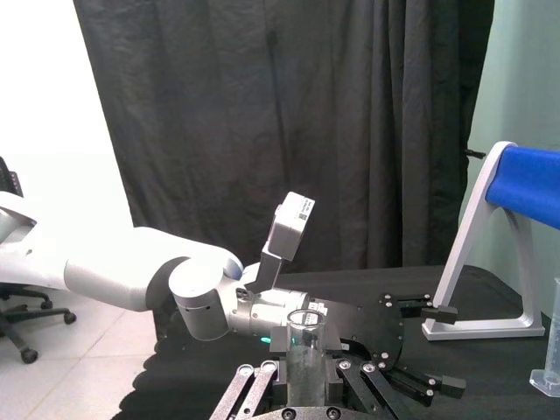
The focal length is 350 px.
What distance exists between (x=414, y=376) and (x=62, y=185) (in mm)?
2164

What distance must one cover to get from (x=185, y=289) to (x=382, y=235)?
2.392 feet

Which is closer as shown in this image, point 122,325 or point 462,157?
point 462,157

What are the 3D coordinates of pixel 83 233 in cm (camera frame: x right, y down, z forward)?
(-25.1, 2.2, 42.9)

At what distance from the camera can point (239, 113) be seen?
114.5cm

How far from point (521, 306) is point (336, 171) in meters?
0.692

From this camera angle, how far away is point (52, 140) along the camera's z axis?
1.862 m

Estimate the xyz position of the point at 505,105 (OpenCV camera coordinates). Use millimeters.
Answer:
(662, -329, 1019)

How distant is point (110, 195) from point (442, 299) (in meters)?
1.893

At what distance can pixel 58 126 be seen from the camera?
183.4 centimetres

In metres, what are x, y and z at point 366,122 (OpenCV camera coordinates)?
(0.243, -0.275, 1.009)

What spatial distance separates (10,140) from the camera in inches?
74.48

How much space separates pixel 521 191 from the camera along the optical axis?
375mm

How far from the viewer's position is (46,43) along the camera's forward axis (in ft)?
5.632

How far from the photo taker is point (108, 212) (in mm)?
1959

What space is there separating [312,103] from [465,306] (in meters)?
0.767

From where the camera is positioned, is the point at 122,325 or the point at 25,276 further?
the point at 122,325

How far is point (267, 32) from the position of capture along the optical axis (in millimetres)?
1060

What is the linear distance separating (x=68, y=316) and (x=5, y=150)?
99.7 cm

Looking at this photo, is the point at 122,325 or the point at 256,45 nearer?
the point at 256,45

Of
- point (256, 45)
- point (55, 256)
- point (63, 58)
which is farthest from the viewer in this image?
point (63, 58)

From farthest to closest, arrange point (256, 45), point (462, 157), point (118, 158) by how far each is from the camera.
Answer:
point (118, 158) → point (256, 45) → point (462, 157)

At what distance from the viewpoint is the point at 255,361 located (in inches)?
18.89
